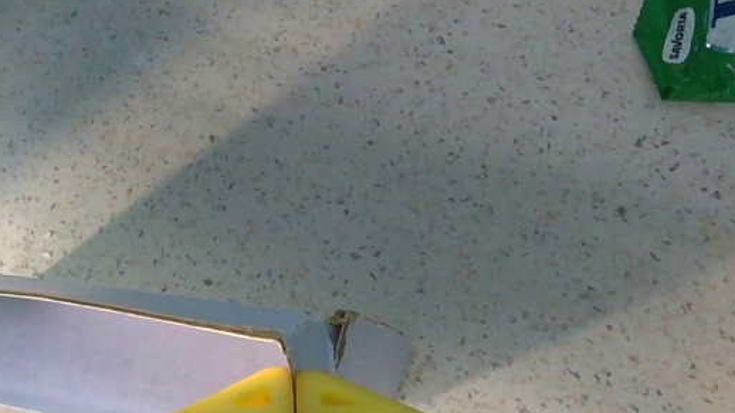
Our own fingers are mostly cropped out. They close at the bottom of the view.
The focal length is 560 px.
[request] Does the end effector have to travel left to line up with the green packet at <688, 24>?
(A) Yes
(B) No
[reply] B
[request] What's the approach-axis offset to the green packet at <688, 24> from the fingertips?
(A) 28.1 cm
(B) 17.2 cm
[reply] B
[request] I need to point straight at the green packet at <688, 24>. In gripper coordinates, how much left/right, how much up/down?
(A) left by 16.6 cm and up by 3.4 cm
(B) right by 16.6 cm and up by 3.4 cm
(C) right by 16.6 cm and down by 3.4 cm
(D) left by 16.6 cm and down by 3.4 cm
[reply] B
